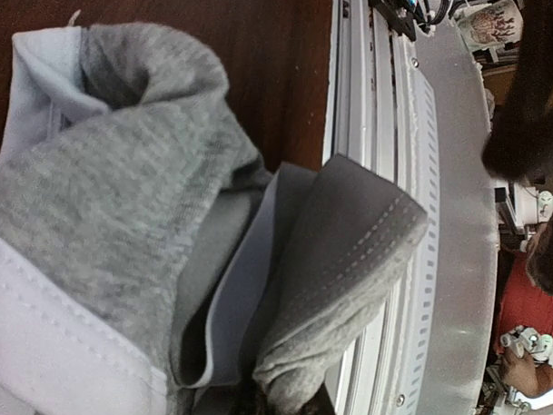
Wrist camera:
Camera distance of the surface at [242, 75]? Report lengths in meters. Answer in JSON.
Answer:
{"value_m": 0.115}
Is the surface at [204, 360] nearer to the point the photo was taken from than the surface at [396, 312]? Answer in JSON.
Answer:
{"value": true}
Give me the depth of the surface at [347, 257]. Report lengths in meters. Answer in JSON.
Answer:
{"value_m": 0.071}
How far is the surface at [204, 360] located from the surface at [488, 260]? Report lengths in meters. Answer in JSON.
Answer:
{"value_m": 0.526}
For this image, determine the depth of the surface at [488, 260]. Report lengths in meters. Answer in JSON.
Answer:
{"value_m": 0.433}
Say the depth of the surface at [236, 242]. Report lengths in meters. Answer in JSON.
Answer:
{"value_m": 0.086}
